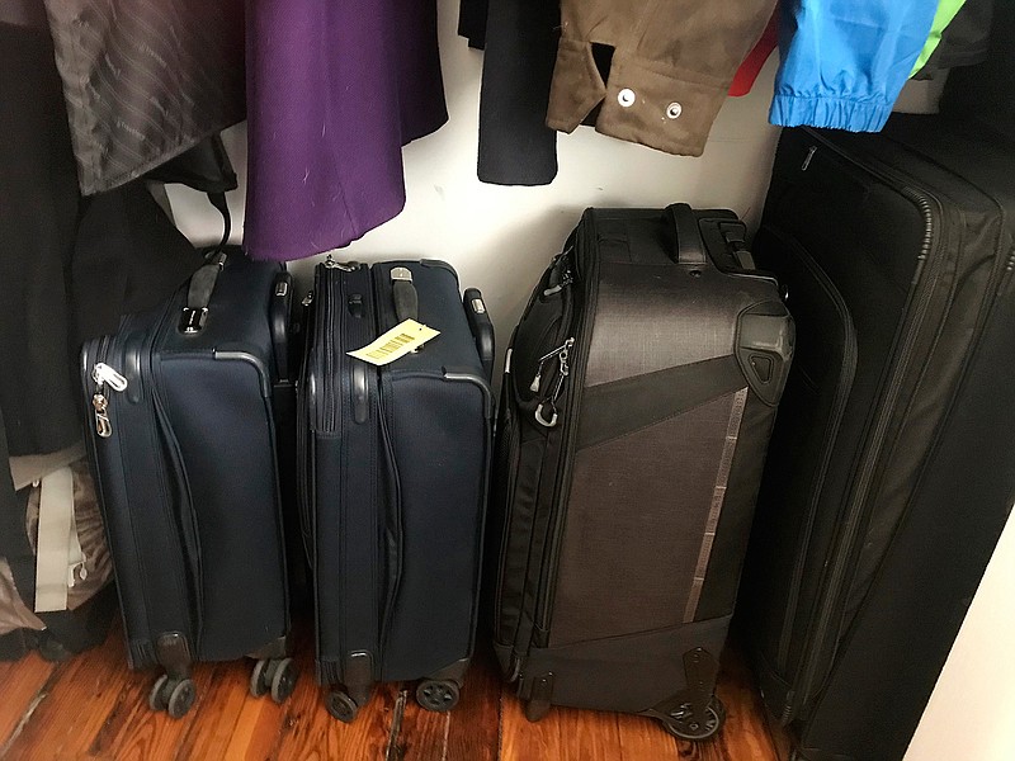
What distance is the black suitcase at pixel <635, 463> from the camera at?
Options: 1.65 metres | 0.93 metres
1.65 metres
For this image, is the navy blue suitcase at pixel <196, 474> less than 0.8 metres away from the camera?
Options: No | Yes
No
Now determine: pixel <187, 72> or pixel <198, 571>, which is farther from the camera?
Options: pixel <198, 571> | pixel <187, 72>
pixel <198, 571>
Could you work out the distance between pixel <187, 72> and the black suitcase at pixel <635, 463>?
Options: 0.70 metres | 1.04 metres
0.70 metres
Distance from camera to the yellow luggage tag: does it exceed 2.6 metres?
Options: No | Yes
No
